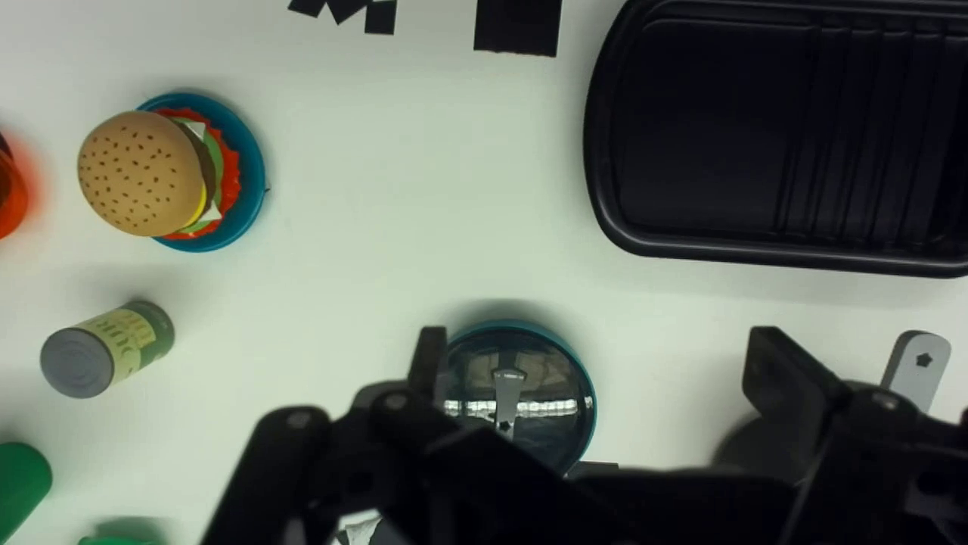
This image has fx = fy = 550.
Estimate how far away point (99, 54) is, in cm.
34.4
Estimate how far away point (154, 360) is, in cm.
36.9
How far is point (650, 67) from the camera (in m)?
0.328
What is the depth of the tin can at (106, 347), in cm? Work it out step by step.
True size ≈ 4.1 cm
Edge pixels: (92, 318), (123, 379)
Size in the image = √((123 − 92)² + (379 − 318)²) = 68 px
Distance from the camera = focal length × true size ÷ size in the image = 550 × 4.1 ÷ 68 = 33.2 cm
